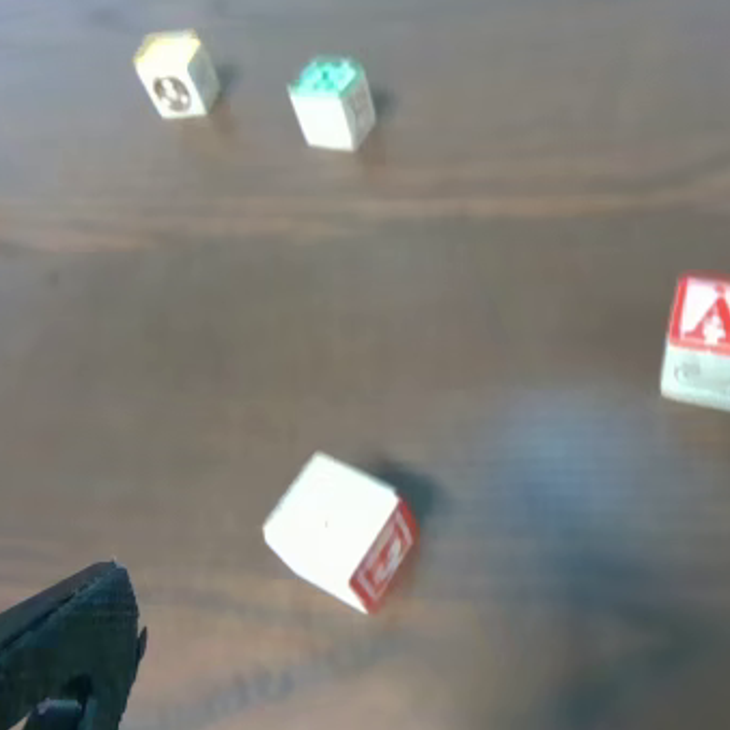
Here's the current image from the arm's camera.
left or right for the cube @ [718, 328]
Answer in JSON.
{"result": "right"}
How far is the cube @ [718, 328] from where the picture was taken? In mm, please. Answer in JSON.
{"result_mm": 224}
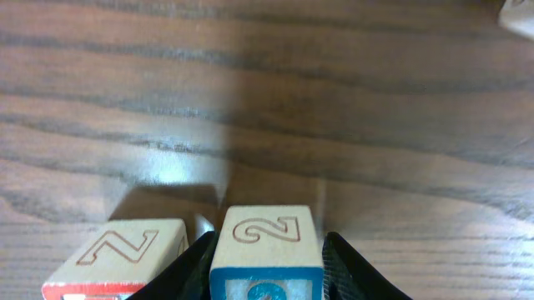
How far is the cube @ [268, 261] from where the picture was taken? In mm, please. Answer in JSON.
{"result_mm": 72}
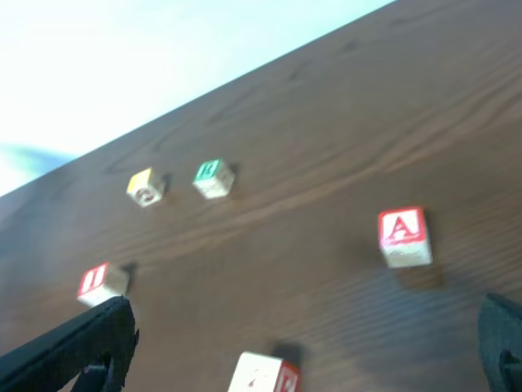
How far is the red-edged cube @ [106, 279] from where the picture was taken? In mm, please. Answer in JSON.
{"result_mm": 341}
